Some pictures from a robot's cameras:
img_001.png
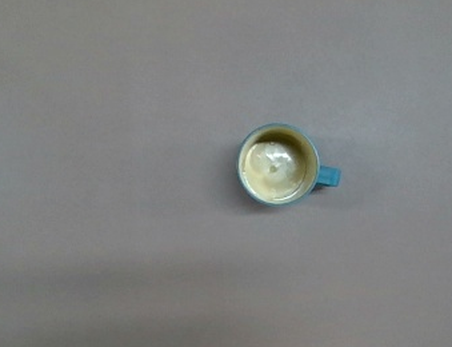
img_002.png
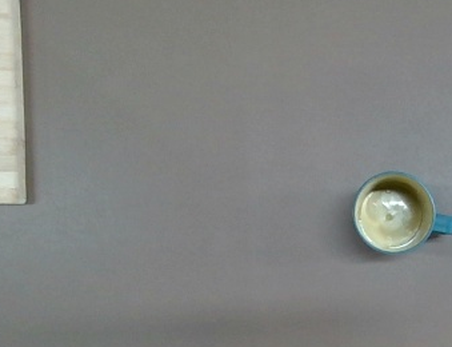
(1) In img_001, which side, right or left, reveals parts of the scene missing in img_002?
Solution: right
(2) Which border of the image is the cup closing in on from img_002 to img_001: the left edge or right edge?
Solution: left edge
